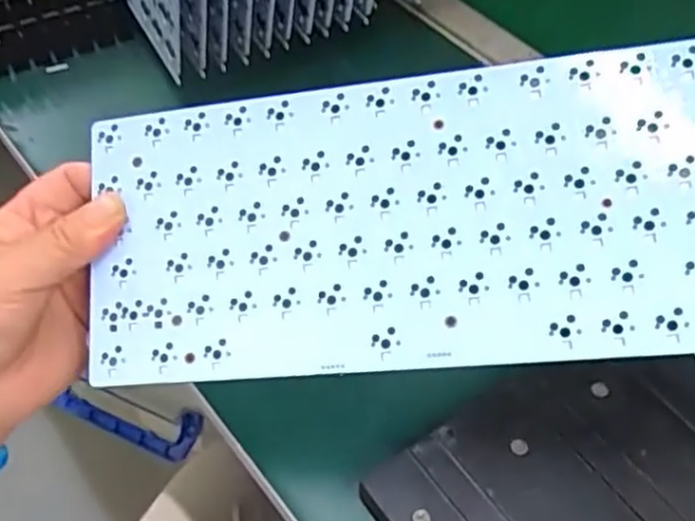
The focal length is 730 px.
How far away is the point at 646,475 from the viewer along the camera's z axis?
325 millimetres

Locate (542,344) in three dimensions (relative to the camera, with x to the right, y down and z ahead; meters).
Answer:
(0.074, 0.033, 0.275)

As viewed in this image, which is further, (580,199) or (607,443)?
(607,443)

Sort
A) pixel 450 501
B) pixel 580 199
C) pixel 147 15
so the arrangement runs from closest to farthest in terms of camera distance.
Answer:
pixel 580 199 < pixel 450 501 < pixel 147 15

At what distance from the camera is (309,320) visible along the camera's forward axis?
0.30m

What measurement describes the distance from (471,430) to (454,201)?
0.11 m

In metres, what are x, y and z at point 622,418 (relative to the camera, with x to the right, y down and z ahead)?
(0.130, 0.075, 0.338)

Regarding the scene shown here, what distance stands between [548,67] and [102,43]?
360 millimetres

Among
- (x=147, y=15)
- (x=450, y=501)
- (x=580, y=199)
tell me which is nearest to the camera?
(x=580, y=199)

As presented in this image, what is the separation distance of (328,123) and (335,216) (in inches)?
1.62

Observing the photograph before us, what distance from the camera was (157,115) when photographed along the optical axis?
1.075ft

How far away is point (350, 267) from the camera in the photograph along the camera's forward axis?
0.980ft

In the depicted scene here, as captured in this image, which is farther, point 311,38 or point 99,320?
point 311,38

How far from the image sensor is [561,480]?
32.3cm

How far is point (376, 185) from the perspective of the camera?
303 millimetres

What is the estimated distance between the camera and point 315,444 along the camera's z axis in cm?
35.2

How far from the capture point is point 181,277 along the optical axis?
0.31 meters

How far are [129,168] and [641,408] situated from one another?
26.1 cm

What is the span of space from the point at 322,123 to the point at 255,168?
34mm

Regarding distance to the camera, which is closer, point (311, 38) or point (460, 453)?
point (460, 453)

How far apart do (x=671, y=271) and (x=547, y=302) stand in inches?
1.82

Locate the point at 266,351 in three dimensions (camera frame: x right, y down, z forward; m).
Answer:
(-0.033, 0.038, 0.296)

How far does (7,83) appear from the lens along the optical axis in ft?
1.74
